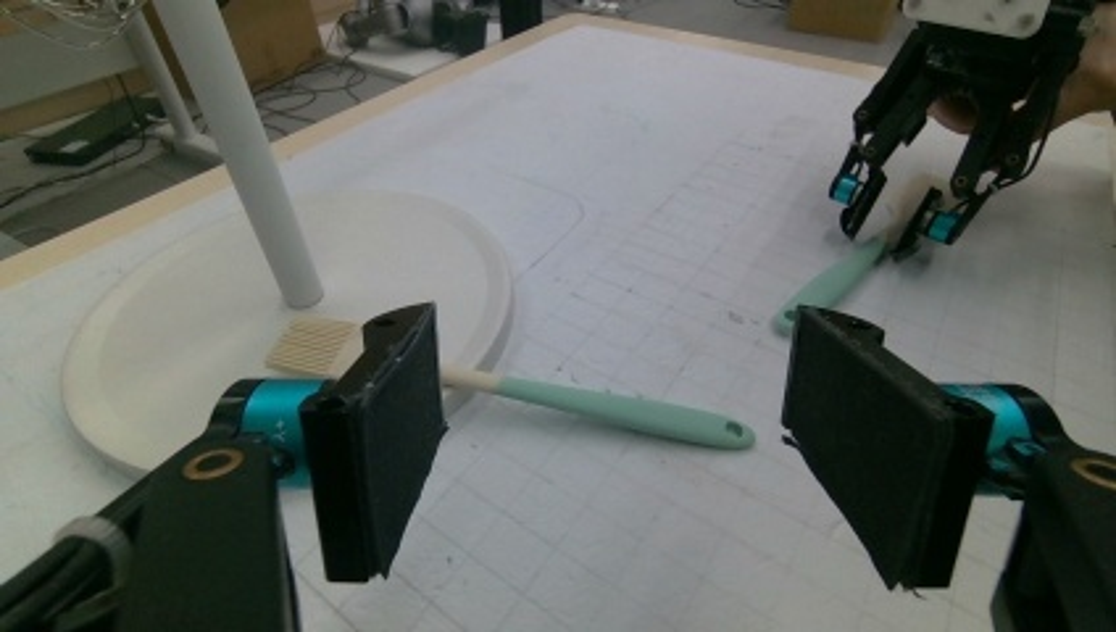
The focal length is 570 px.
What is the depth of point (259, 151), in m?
0.23
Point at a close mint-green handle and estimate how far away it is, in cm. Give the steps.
Pixel: (675, 422)
Edge pixels: (502, 383), (754, 439)
Span in the image = √((754 - 502)² + (439 - 383)²) = 258 px
Actual span ≈ 10.5 cm
Depth = focal length · actual span / span in the image = 570 · 10.5 / 258 = 23.2 cm
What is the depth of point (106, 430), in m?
0.23
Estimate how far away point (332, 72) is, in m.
2.33
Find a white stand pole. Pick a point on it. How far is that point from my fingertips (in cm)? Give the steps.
Where the fingertips would meet: pixel (606, 352), depth ≈ 11.4 cm
White stand pole: pixel (246, 138), depth ≈ 22.5 cm
Ahead = object depth - fingertip depth = 22.5 - 11.4 = 11.1 cm
Right of the fingertips ≈ -13.3 cm
Down from the fingertips ≈ -7.7 cm
Distance = √(ahead² + right² + down²) = √(11.1² + (-13.3)² + (-7.7)²) = 19.0 cm
